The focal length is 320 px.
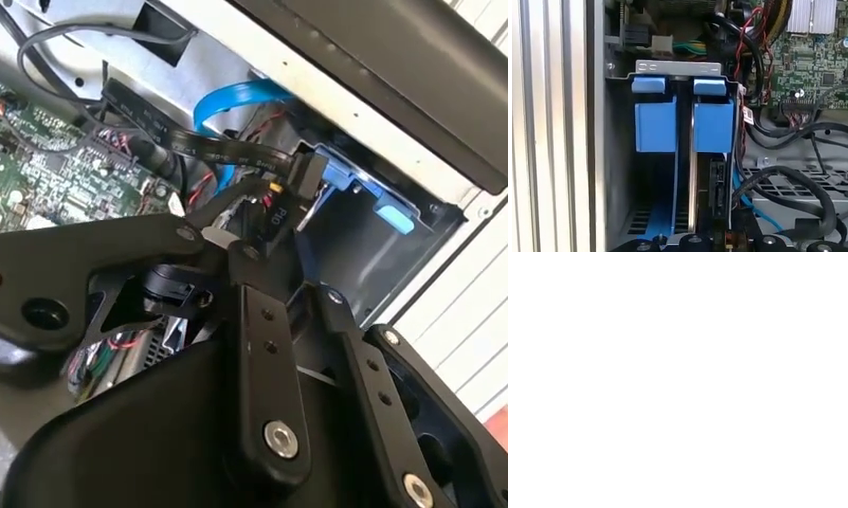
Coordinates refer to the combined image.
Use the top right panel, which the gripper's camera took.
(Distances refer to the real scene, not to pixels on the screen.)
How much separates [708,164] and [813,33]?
19.0 centimetres

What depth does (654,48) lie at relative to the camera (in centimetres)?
21.0

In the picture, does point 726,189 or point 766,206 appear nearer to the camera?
point 726,189

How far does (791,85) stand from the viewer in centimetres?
29.7

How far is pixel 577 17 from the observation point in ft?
1.03

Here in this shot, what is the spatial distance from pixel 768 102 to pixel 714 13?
99 millimetres

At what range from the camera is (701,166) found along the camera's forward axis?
6.97 inches

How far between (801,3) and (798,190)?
0.551ft

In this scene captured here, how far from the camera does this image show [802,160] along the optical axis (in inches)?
12.55

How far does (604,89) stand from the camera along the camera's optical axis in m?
0.15

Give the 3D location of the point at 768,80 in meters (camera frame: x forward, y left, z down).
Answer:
(0.295, -0.084, -0.043)

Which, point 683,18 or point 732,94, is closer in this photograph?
point 732,94

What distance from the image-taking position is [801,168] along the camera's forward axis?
1.001 ft

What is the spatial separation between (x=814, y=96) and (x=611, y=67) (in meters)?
0.21

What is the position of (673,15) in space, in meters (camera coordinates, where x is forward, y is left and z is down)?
(0.279, 0.006, -0.097)

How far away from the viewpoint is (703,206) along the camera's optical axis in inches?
7.04

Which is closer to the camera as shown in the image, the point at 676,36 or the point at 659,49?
the point at 659,49
